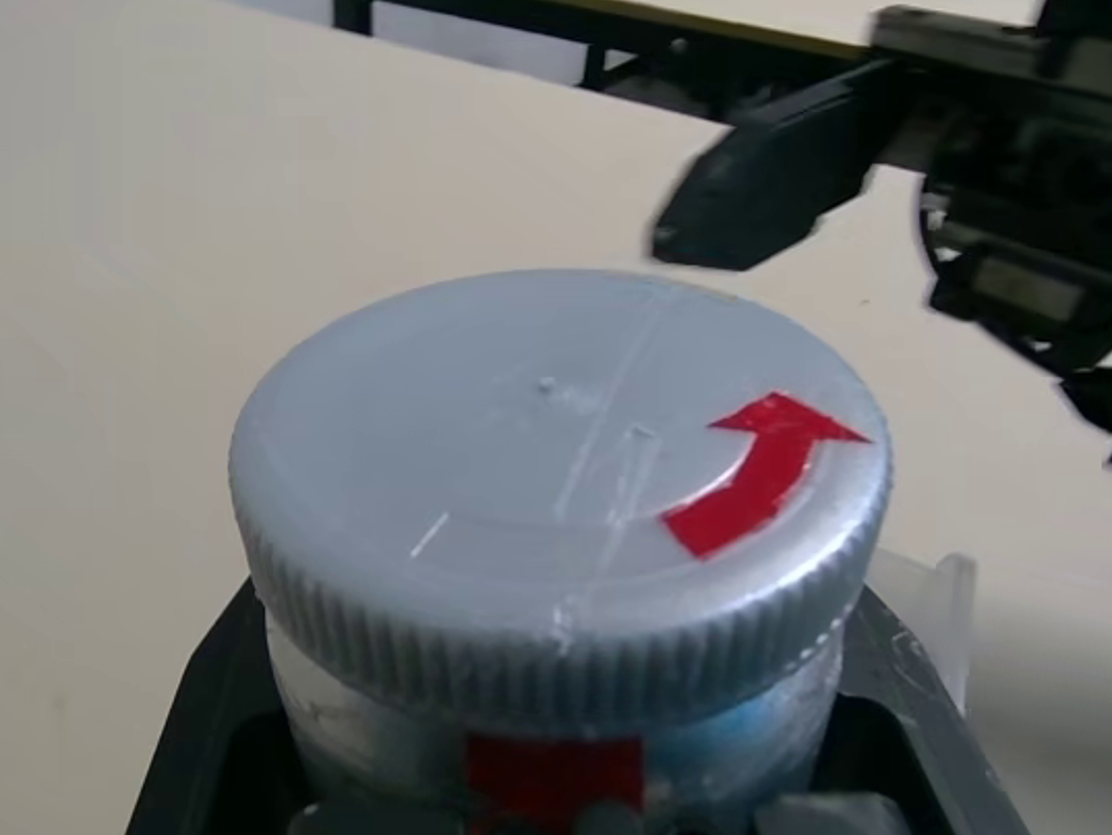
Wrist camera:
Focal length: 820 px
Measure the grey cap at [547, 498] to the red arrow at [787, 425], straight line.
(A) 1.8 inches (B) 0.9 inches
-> B
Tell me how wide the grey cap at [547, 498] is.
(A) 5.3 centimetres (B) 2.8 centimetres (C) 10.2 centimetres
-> A
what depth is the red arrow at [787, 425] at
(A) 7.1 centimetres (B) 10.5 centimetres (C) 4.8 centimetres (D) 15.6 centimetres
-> A
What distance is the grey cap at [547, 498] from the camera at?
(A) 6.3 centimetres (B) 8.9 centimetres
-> A
